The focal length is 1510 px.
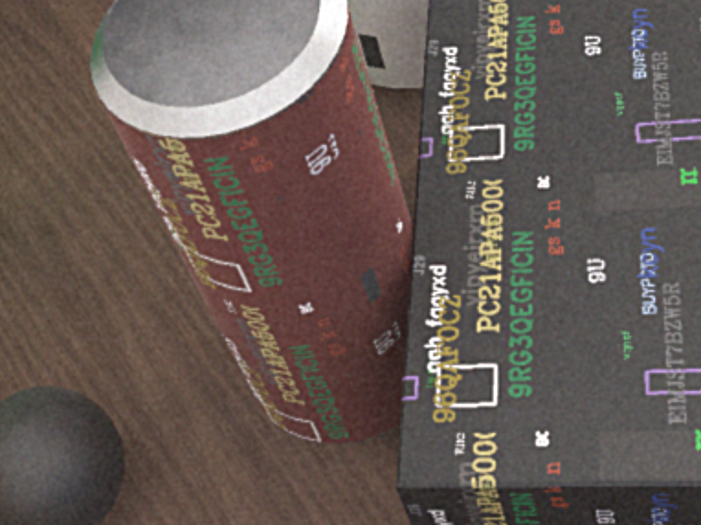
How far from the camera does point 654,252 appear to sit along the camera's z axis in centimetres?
33.2

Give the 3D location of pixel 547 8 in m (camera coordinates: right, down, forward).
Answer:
(0.049, -0.063, 0.379)

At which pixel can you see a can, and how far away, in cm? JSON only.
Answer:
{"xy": [268, 173], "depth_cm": 29.5}

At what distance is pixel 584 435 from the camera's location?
12.26 inches

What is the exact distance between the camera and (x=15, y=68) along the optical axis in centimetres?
49.3

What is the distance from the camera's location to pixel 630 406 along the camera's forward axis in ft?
1.03

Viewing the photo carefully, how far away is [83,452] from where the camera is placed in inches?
14.40

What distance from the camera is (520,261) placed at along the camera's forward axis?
0.34 m

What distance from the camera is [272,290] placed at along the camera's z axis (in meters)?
0.33

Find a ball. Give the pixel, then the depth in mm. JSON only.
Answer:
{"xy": [46, 465], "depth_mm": 361}

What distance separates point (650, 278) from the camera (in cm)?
32.9
